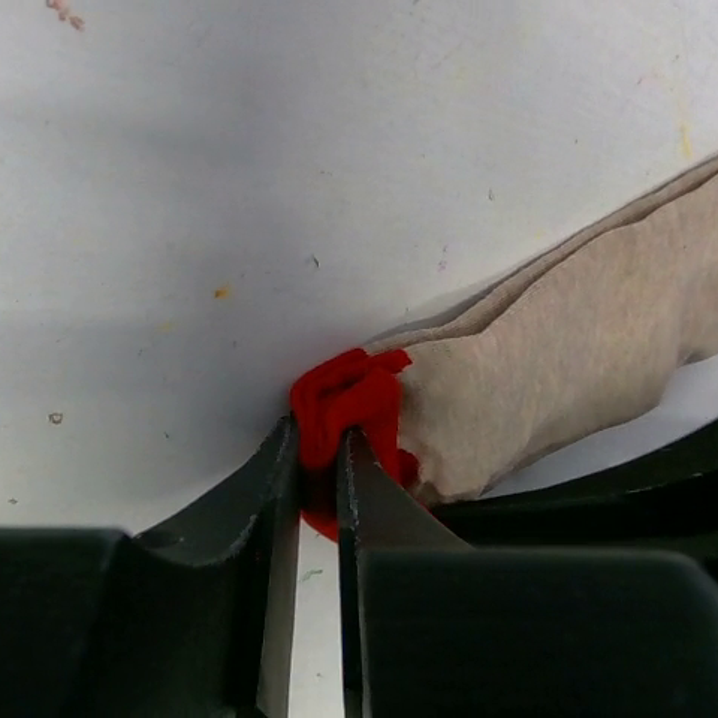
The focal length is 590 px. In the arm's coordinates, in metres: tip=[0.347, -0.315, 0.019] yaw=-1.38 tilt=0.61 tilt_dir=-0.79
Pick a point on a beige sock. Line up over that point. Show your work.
Beige sock: at (573, 347)
Where the gripper would land: (308, 415)
Error right in the image ≈ 0.086 m
Error up in the image ≈ 0.003 m
Image right, in the arm's axes = (cos(yaw), sin(yaw)) = (cos(-1.38), sin(-1.38)) = (0.190, -0.982)
Image up, in the arm's axes = (-sin(yaw), cos(yaw)) = (0.982, 0.190)
Move = error right × image right + error up × image up = 0.086 × (0.190, -0.982) + 0.003 × (0.982, 0.190) = (0.019, -0.084) m
Goal = tip + move = (0.347, -0.315) + (0.019, -0.084) = (0.366, -0.399) m
Distance to move = √(0.019² + (-0.084)²) = 0.086 m
Lined up already (within 0.02 m)? 0.086 ≥ 0.02, so no
